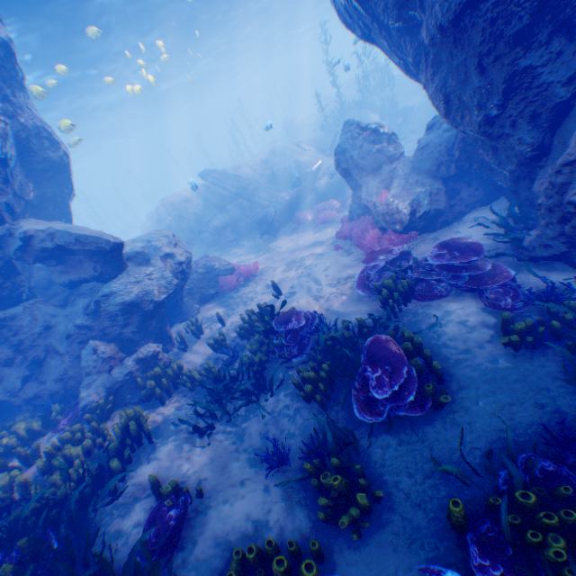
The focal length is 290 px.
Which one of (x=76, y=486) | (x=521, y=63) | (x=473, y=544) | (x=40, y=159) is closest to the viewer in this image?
(x=473, y=544)

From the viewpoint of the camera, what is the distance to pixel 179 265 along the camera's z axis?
10.0m

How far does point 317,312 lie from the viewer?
7594mm

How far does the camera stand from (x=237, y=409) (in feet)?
21.8

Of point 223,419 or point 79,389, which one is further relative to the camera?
point 79,389

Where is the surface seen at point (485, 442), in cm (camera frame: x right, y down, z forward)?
(283, 221, 412)

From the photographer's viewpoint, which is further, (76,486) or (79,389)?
(79,389)

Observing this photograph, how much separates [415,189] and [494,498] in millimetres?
7797

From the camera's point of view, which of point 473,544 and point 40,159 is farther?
point 40,159

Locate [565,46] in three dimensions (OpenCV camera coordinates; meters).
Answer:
(4.39, -3.82, 4.55)

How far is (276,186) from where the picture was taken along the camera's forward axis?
1994cm

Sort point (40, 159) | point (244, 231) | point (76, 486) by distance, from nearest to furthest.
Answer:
point (76, 486)
point (40, 159)
point (244, 231)

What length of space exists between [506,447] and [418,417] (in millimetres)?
1174

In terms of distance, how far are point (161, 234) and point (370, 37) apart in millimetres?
9177

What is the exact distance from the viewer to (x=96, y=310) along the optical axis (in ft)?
27.3

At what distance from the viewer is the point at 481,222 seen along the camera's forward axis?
8258 millimetres

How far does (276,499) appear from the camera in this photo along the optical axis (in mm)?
4598

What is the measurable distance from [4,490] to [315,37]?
70582 millimetres

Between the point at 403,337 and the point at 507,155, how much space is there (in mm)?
4744

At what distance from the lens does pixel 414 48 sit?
7012mm

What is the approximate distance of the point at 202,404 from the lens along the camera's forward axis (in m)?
6.36

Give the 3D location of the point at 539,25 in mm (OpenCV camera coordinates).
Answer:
(3903, -4071, 4469)

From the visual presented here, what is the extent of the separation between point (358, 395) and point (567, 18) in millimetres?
6818
